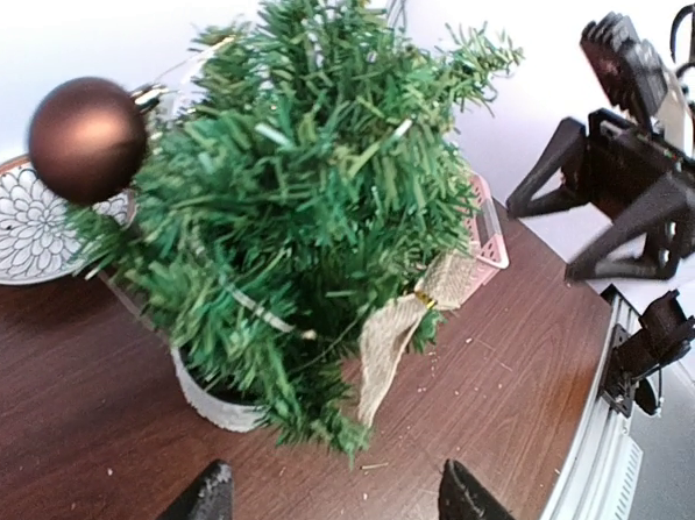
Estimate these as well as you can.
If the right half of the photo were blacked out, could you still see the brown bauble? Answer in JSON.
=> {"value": "yes"}
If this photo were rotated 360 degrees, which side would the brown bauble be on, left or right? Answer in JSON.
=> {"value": "left"}
